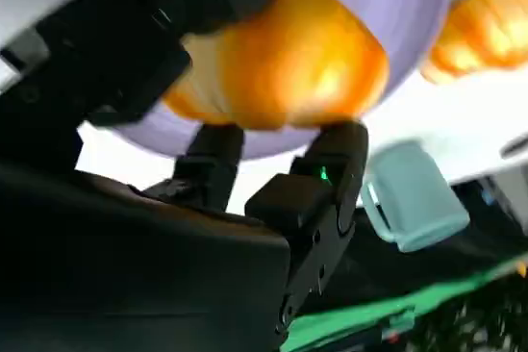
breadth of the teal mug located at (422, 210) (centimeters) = 8.8
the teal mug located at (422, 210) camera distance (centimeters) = 36.4
